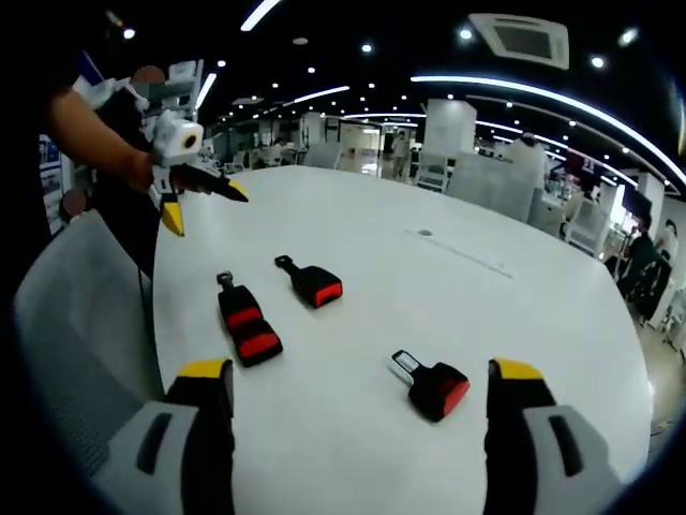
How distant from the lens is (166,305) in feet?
0.871

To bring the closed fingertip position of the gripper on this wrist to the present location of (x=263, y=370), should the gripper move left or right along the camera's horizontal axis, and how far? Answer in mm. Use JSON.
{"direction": "left", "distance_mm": 97}

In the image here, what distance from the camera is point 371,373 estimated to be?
21.7cm

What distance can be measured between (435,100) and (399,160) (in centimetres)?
191.5

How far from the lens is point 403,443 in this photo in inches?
5.83

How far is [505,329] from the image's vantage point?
270mm

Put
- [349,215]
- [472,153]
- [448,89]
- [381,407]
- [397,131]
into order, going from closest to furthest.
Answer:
[381,407] → [349,215] → [472,153] → [448,89] → [397,131]

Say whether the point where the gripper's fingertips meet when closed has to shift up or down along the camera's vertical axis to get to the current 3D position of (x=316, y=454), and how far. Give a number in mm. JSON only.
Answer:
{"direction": "down", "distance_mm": 98}

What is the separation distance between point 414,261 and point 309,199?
510 mm

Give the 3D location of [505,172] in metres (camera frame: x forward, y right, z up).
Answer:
(0.842, 0.745, 0.438)

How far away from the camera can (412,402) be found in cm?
18.6

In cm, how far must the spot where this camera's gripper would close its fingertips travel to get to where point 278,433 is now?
11.3

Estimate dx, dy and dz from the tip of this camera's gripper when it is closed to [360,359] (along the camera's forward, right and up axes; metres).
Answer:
(0.106, 0.007, -0.044)

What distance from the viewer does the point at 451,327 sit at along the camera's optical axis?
27.8 centimetres

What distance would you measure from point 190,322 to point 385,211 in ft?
2.004

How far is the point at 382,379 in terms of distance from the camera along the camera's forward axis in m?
0.211

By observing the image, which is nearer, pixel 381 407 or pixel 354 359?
pixel 381 407

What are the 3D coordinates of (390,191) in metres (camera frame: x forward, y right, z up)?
(0.976, 0.180, 0.323)

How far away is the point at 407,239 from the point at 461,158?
2.706ft

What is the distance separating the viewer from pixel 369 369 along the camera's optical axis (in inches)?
8.73

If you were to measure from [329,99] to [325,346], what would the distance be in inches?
266.30

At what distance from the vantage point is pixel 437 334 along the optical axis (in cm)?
26.8

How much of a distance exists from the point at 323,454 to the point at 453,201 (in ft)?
3.504

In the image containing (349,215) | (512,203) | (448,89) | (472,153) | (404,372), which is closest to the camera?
(404,372)

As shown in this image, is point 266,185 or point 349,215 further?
point 266,185

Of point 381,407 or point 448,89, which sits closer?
point 381,407

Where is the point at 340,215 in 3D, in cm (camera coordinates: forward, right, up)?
(64.4, -3.0, 13.9)
